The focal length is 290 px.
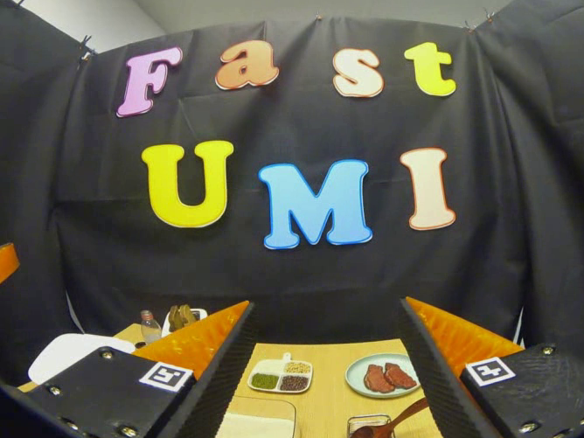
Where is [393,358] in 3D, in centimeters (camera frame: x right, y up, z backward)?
(25.1, -42.7, -63.1)

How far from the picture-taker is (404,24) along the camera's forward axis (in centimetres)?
89.2

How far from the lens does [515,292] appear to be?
2.273 ft

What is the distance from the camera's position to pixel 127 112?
0.859 metres

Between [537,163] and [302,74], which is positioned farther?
[302,74]

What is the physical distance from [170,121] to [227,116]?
8.39 inches

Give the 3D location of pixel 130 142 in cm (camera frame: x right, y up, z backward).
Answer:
(-58.9, 28.8, -86.1)

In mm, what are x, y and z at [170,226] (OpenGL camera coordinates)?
(-399, -38, -874)

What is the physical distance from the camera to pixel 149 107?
2.830ft

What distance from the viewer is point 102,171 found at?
85.6cm

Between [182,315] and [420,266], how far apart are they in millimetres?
722

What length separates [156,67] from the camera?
88.3 cm

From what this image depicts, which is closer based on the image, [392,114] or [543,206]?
[543,206]

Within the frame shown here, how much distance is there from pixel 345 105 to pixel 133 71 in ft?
2.859

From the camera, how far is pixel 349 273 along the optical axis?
2.839 ft

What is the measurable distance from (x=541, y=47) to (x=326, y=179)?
0.964 m

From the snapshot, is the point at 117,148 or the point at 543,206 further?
the point at 117,148

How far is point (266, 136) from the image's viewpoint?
0.886m

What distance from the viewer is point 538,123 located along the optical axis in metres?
0.610

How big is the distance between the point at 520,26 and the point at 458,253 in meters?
1.034

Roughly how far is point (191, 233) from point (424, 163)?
80.7 centimetres
